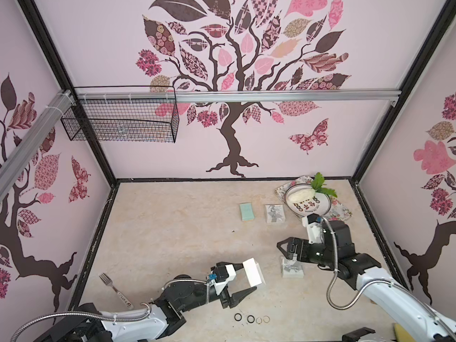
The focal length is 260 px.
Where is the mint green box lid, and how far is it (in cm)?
(246, 213), 107.4 cm
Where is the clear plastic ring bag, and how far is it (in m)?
(275, 214), 1.056 m
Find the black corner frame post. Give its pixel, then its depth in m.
(398, 108), 0.964 m
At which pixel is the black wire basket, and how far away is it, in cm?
(132, 114), 96.9 cm
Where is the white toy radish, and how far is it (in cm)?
(317, 184), 116.1 cm
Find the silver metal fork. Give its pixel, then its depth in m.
(107, 280), 0.912 m
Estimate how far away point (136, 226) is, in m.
1.073
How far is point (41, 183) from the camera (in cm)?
79.6
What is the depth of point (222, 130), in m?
1.087
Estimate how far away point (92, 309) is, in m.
0.474
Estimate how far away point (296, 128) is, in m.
1.084
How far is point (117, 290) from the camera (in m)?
0.890
